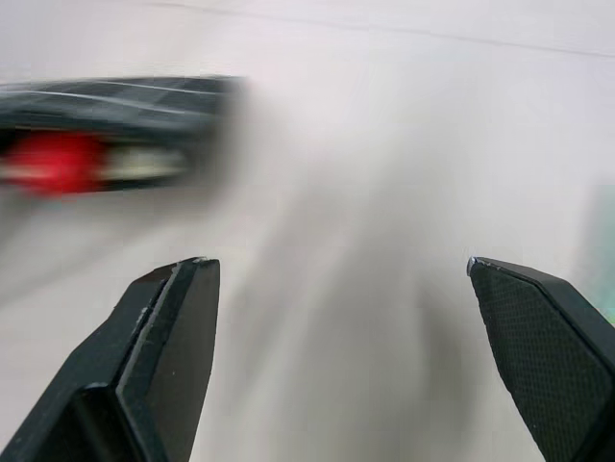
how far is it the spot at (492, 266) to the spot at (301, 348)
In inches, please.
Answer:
3.4 inches
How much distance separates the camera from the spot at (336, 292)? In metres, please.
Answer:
0.166 metres
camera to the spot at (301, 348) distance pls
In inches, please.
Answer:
6.1 inches
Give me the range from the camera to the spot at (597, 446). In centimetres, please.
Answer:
6.0 centimetres
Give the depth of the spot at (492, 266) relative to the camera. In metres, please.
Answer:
0.092 metres
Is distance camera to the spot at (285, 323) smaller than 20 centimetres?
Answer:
yes
